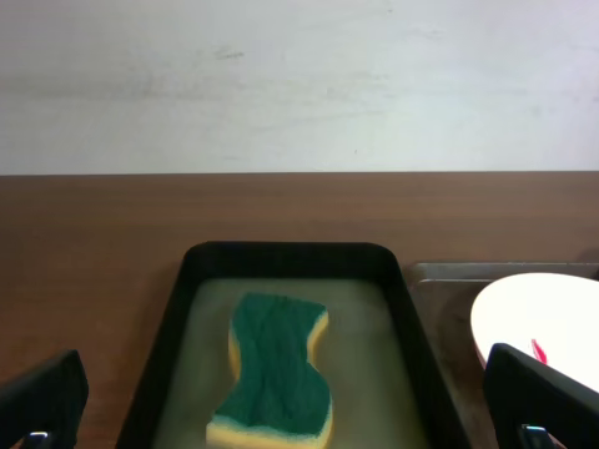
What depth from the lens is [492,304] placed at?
1.130ft

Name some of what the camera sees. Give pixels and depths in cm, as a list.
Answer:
- sponge [277, 362]: 26.5 cm

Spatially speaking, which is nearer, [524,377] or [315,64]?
[524,377]

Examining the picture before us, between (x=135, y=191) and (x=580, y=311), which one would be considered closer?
(x=580, y=311)

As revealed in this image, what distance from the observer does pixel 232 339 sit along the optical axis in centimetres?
28.5

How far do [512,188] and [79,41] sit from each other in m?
0.633

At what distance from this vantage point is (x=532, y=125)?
2.043ft

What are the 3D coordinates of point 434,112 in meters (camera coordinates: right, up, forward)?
(0.199, 0.165, 0.602)

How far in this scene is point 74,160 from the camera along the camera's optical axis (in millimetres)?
592

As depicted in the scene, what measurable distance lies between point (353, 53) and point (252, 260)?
0.338 m

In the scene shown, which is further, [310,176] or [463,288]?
[310,176]

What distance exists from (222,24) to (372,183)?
11.75 inches

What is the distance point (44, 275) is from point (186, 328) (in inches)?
6.95

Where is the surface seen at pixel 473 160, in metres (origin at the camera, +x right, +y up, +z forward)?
(0.273, 0.101, 0.643)

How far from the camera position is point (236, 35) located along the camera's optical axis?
1.736 ft

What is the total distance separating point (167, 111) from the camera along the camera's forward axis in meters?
0.569

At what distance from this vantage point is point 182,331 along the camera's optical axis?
31.7 centimetres

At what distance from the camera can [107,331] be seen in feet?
1.078
